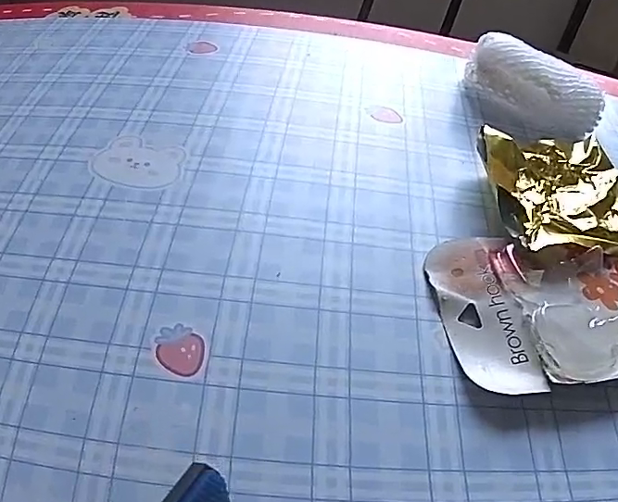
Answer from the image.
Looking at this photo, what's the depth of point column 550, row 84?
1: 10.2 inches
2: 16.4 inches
2

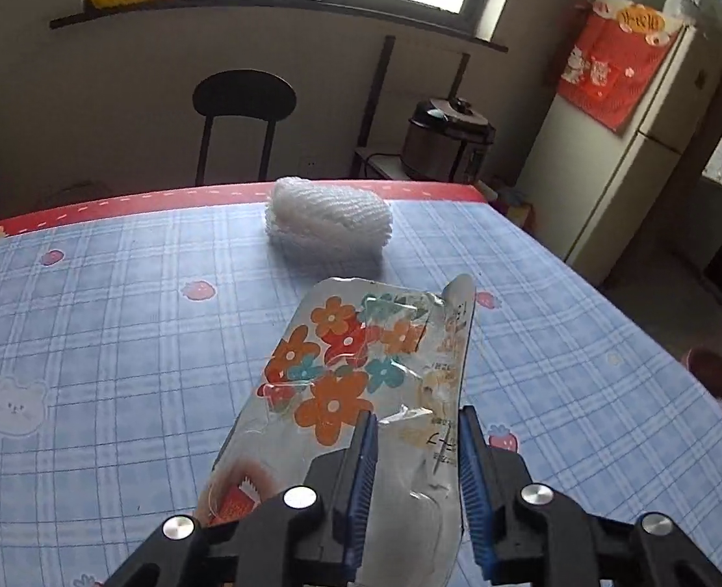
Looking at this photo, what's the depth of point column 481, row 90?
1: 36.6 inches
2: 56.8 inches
2

